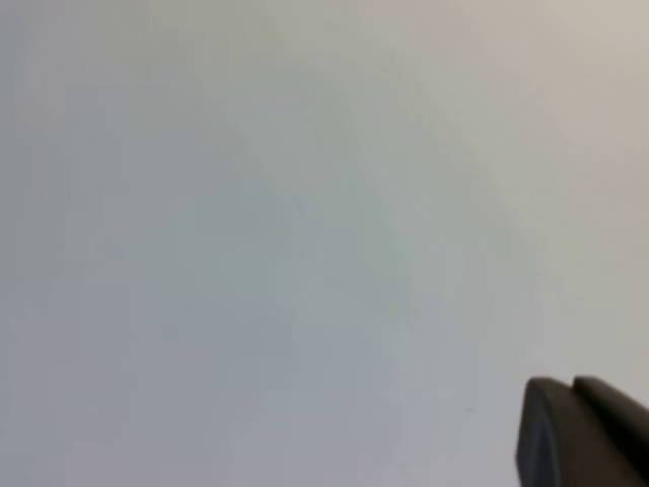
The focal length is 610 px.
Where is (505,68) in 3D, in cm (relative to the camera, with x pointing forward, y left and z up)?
(53.3, -16.5, 16.5)

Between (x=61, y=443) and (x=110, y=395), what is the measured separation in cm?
6.1

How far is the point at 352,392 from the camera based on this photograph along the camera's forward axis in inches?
22.47

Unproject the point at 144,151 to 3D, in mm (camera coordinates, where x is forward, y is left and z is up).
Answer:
(519, 141, 92)

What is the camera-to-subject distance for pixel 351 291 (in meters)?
0.555

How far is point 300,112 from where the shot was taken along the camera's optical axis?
52.5cm

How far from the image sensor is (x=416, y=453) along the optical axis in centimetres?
59.3

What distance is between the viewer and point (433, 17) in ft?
1.709

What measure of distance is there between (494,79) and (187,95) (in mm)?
262

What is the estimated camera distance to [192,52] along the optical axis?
1.672 ft

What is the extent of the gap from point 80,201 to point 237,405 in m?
0.230

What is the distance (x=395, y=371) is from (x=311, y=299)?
105mm

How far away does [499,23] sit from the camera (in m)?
0.526

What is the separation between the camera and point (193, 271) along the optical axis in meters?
0.540

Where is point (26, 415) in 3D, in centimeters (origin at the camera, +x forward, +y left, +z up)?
(55.4, 25.5, -13.7)

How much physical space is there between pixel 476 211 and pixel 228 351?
0.255 meters

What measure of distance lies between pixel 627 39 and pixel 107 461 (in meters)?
0.593

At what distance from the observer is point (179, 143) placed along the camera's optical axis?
520mm
